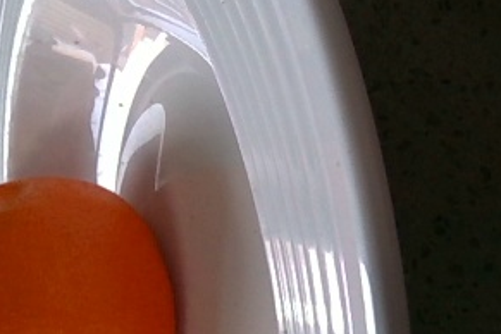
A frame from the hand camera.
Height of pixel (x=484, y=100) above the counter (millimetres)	0
